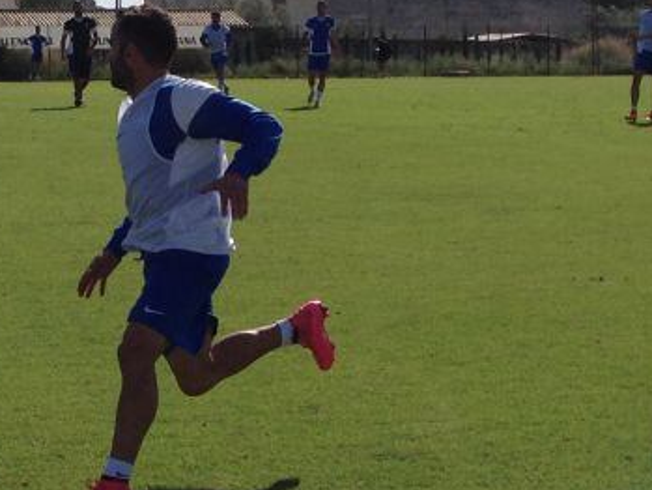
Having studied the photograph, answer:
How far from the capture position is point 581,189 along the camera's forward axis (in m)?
17.4

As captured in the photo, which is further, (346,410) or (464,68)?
(464,68)

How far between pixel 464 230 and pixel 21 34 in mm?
57394

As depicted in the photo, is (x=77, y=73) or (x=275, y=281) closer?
(x=275, y=281)

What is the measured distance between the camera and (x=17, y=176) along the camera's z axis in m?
18.9

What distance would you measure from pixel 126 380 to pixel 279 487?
71cm

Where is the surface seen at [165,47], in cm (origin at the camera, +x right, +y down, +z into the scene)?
(-58, -72, 620)

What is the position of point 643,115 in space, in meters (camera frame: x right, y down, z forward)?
(5.48, -2.25, 30.24)

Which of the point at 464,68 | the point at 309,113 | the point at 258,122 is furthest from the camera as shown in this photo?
the point at 464,68

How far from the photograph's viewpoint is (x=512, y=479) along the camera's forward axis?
6.45 m

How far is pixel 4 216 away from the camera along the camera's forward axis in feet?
49.8

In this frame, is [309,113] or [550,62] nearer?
[309,113]

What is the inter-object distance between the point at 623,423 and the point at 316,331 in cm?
134

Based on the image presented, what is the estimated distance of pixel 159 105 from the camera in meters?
6.13

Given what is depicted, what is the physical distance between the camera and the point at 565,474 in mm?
6532

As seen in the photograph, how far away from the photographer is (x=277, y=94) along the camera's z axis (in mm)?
40963

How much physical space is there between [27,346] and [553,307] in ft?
10.5

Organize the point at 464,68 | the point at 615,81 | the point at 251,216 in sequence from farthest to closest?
the point at 464,68 > the point at 615,81 > the point at 251,216

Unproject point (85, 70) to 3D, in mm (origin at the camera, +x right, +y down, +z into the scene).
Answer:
(-4862, -3530, 34413)

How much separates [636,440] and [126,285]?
4860 mm

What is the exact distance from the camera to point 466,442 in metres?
7.00

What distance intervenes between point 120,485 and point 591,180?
12996 millimetres

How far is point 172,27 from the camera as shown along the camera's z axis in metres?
6.21
